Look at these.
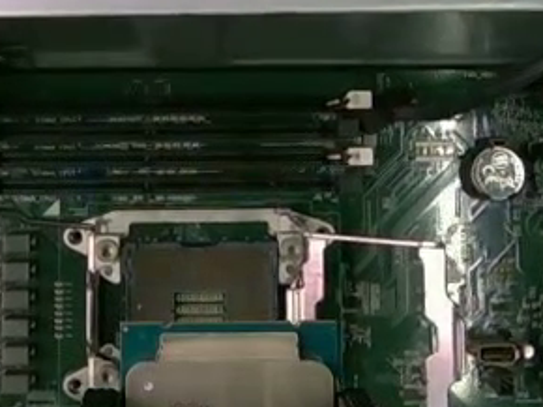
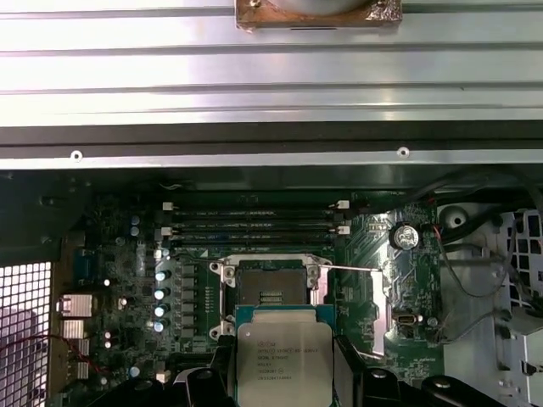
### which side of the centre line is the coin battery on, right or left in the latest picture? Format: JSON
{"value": "right"}

